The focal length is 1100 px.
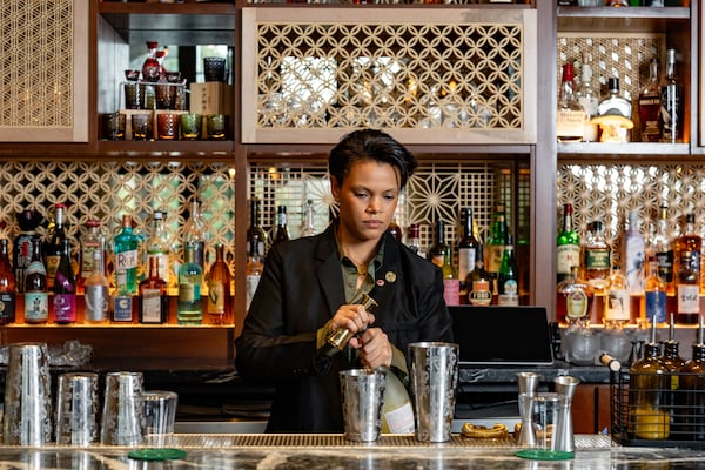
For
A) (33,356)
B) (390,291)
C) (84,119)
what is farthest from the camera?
(84,119)

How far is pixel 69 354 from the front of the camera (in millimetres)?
3545

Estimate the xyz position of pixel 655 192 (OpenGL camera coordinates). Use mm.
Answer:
(1117, 158, -4059)

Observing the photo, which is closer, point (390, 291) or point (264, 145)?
point (390, 291)

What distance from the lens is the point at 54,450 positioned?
1.93 m

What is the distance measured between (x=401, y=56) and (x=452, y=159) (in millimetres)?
518

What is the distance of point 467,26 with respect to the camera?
367 cm

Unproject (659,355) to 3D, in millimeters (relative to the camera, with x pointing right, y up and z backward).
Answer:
(576, -226, -2061)

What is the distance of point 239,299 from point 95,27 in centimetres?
102

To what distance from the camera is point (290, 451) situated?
193 centimetres

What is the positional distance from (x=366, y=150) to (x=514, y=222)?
1604mm

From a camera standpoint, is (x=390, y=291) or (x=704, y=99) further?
(x=704, y=99)

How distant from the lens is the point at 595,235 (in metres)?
3.92

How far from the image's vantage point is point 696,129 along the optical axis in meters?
3.68

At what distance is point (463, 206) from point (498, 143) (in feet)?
1.43

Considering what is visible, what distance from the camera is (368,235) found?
8.16ft

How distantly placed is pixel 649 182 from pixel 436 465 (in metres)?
2.51

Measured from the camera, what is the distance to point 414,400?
2.03 meters

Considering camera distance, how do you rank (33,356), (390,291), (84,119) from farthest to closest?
(84,119), (390,291), (33,356)

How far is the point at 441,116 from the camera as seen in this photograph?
145 inches

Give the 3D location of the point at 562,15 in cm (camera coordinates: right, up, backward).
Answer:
(71, 74, -371)

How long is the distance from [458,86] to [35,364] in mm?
2046
